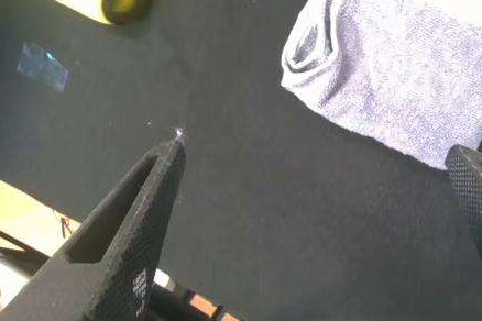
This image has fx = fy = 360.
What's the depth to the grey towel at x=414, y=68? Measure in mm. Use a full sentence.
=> The z-distance from the camera to the grey towel at x=414, y=68 is 257 mm.
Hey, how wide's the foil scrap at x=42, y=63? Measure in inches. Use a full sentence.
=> To fit around the foil scrap at x=42, y=63, the fingers should spread 1.2 in.
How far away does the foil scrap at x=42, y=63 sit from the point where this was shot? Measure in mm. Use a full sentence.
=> The range from the camera to the foil scrap at x=42, y=63 is 373 mm.
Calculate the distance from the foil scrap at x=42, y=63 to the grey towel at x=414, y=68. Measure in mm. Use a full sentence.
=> Taking depth into account, the foil scrap at x=42, y=63 and the grey towel at x=414, y=68 are 371 mm apart.
